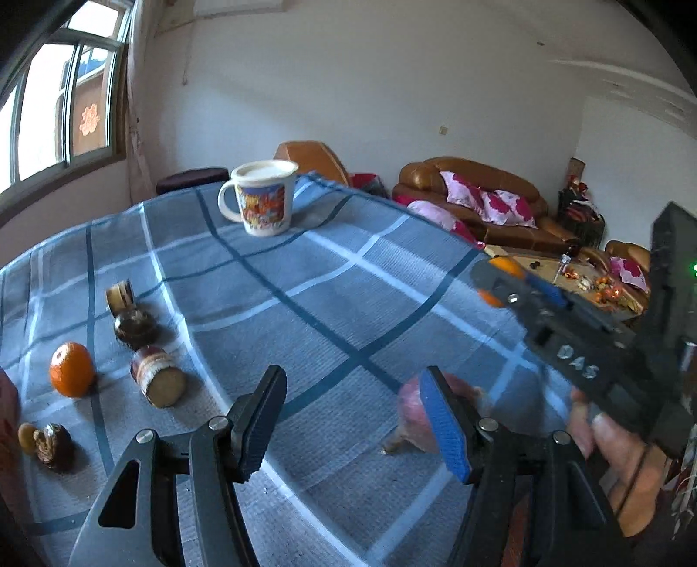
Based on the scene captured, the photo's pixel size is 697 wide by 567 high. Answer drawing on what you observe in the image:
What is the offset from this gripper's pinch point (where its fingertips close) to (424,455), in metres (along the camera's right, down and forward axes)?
(0.046, 0.062, 0.012)

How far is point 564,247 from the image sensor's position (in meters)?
2.252

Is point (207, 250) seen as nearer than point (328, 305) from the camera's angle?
No

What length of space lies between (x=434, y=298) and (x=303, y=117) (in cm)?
237.3

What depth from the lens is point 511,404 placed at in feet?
0.582

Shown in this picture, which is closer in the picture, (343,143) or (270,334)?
(270,334)

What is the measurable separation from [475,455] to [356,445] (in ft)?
0.328

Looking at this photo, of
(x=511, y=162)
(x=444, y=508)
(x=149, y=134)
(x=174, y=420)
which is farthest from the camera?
(x=511, y=162)

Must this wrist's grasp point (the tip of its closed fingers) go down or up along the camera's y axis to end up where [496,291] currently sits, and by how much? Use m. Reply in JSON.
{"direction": "up", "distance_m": 0.040}

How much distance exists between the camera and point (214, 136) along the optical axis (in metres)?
1.828

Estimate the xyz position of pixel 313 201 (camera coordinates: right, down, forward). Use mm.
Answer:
(-61, -163, 417)

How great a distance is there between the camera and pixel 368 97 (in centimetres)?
192.7

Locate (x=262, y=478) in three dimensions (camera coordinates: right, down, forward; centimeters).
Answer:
(-4.9, 9.8, 11.9)

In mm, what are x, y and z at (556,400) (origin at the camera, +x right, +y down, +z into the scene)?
(188, 91, 180)

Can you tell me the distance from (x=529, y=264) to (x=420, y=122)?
176.5 cm

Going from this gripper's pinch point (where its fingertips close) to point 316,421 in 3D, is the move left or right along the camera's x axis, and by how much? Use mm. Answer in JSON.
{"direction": "left", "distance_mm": 21}

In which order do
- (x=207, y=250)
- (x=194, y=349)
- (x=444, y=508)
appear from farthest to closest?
(x=207, y=250) > (x=194, y=349) > (x=444, y=508)

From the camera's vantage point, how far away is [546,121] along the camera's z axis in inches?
85.78

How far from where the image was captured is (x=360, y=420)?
16.2cm

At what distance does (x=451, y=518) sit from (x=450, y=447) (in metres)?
0.087

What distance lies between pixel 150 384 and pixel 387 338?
0.187 meters

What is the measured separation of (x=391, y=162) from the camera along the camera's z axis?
2.354 metres

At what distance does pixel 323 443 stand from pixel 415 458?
5.7cm

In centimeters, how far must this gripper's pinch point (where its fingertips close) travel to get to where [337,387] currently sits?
5.8

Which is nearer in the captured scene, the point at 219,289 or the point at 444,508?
the point at 444,508

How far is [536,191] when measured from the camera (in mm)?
2540

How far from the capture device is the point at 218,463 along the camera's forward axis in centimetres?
5.5
